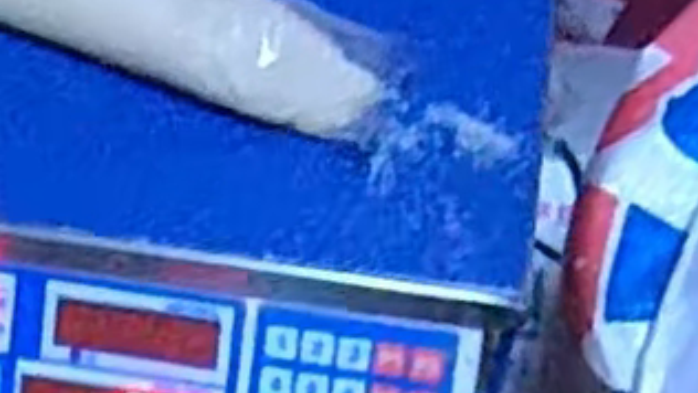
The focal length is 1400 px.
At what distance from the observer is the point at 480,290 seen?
1.703 ft

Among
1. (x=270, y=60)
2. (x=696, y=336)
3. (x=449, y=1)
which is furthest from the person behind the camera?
(x=449, y=1)

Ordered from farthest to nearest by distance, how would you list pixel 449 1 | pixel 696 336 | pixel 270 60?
pixel 449 1 → pixel 270 60 → pixel 696 336

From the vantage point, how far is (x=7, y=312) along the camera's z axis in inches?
21.68

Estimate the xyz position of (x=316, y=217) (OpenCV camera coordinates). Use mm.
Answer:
(-12, 8, 538)

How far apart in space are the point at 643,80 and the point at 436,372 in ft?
0.483

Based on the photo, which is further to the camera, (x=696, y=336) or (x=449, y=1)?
(x=449, y=1)

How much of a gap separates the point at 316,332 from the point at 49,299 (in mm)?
106

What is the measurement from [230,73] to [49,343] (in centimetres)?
12.9

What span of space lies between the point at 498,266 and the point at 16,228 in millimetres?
188

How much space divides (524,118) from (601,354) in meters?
0.097

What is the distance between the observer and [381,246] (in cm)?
53.3

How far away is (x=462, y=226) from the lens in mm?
531

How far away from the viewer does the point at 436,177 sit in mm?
537

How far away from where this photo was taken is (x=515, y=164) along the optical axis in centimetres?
53.8

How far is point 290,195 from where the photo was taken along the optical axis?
1.771 feet

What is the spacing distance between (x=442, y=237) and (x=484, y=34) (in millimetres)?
92

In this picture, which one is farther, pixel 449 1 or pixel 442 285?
pixel 449 1

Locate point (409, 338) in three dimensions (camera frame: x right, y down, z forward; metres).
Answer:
(0.023, 0.054, 0.536)

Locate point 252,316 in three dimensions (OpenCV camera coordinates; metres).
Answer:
(-0.037, 0.046, 0.541)

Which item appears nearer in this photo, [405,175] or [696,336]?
[696,336]

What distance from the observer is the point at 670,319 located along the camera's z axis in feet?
1.595

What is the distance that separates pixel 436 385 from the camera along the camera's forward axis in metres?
0.536
